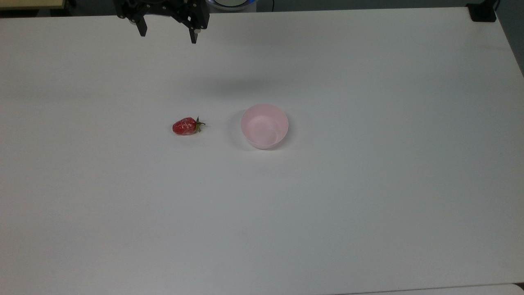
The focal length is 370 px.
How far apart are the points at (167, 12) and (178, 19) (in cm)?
2.0
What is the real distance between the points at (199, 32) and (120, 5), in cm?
13.1
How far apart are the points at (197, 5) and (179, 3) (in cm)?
3.0
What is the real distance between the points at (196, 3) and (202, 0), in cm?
2.2
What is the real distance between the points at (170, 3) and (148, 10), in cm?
3.8
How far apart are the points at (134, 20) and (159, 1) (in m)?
0.10
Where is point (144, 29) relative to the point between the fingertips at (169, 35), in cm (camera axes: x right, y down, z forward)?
-4.2, -0.9, -0.8
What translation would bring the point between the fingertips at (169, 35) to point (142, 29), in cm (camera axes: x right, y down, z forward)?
-4.3, -0.6, -1.7
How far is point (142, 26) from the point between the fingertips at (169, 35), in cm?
4.7
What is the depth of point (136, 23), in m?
0.62
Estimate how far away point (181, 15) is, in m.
0.60
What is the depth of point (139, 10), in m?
0.58
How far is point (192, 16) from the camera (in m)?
0.61
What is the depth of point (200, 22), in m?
0.60
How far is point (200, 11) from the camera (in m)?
0.57
